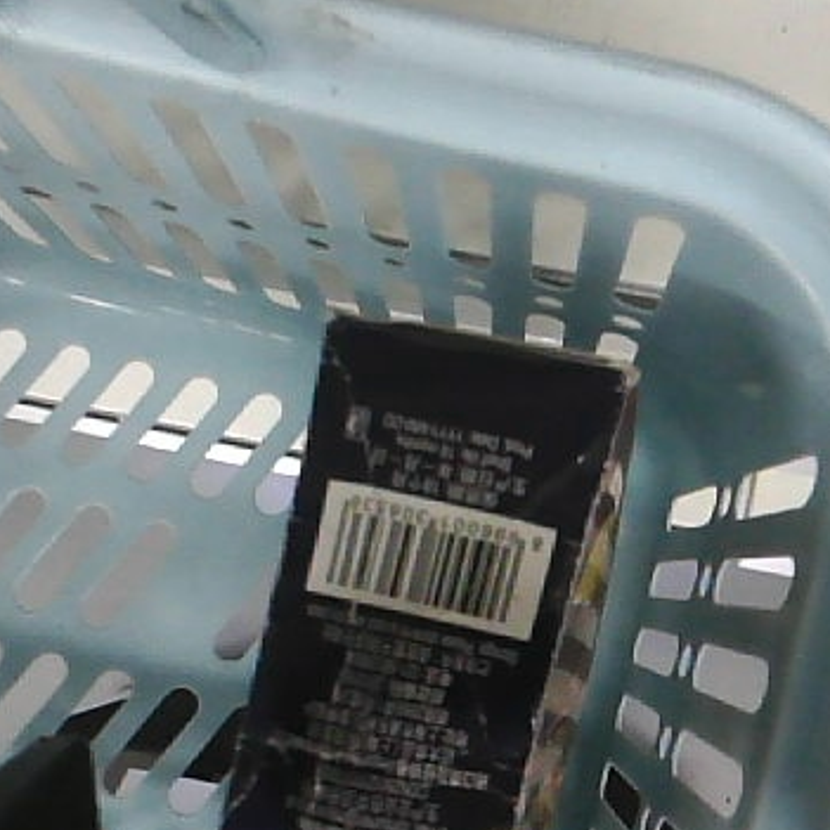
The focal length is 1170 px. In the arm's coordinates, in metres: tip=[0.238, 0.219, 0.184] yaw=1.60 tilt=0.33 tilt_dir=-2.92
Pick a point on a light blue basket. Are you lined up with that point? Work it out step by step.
Light blue basket: pixel (39, 242)
Going straight down, the gripper lands at: (479, 746)
Error right in the image ≈ -0.118 m
Error up in the image ≈ 0.091 m
Image right, in the arm's axes = (cos(yaw), sin(yaw)) = (cos(1.60), sin(1.60)) = (-0.029, 1.000)
Image up, in the arm's axes = (-sin(yaw), cos(yaw)) = (-1.000, -0.029)
Move = error right × image right + error up × image up = -0.118 × (-0.029, 1.000) + 0.091 × (-1.000, -0.029) = (-0.088, -0.121) m
New position = tip + move = (0.238, 0.219) + (-0.088, -0.121) = (0.150, 0.098) m
Length of the move = √((-0.088)² + (-0.121)²) = 0.150 m
Lined up (within 0.02 m)? 0.150 ≥ 0.02, so no
